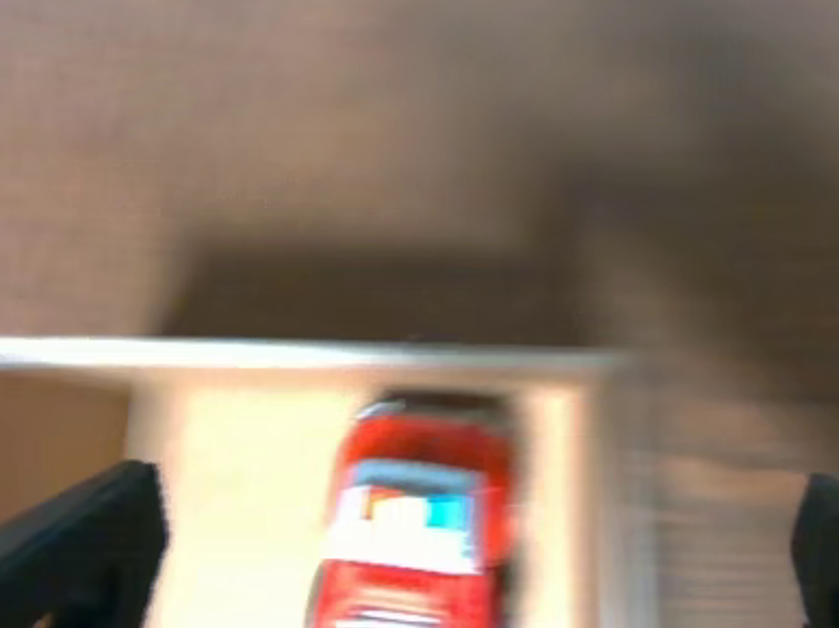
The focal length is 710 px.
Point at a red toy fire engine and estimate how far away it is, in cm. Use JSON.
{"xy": [415, 574], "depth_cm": 19.5}
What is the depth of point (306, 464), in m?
0.270
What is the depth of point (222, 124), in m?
0.312
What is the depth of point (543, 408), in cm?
27.0
